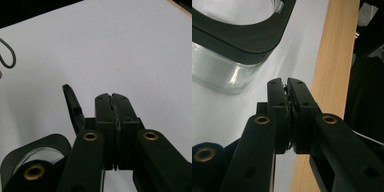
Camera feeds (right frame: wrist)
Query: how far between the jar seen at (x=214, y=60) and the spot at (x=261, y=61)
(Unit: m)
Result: approx. 0.086 m
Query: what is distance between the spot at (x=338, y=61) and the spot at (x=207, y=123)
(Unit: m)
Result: approx. 0.171 m
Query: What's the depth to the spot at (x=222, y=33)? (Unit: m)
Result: approx. 0.076 m
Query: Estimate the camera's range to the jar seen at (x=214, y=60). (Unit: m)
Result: approx. 0.156 m
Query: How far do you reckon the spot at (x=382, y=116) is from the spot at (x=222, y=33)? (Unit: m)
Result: approx. 0.218 m
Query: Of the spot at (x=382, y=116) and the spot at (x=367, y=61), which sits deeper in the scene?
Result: the spot at (x=367, y=61)
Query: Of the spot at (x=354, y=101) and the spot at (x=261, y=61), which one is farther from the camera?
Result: the spot at (x=354, y=101)
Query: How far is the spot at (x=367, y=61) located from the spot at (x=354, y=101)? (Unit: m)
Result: approx. 0.088 m
